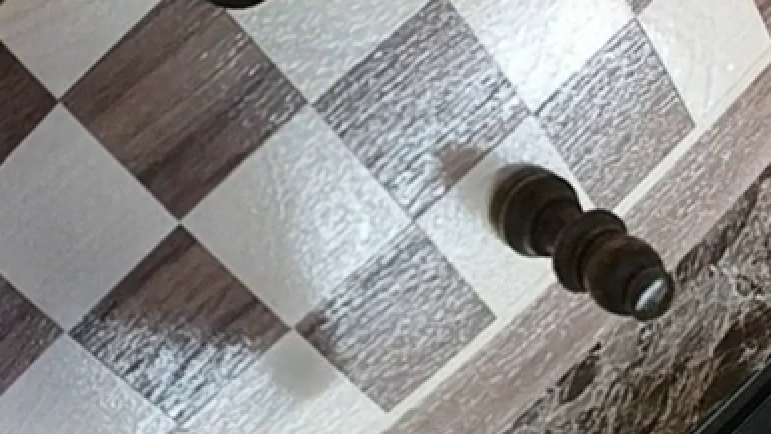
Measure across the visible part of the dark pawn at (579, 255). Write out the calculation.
Actual span ~ 1.4 cm
Opposite edges: (561, 282), (608, 212)
Span in the image = sqrt((608 - 561)**2 + (282 - 212)**2) = 84 px
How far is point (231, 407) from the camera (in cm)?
13.1
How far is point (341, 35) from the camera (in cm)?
11.5
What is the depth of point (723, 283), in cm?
18.4
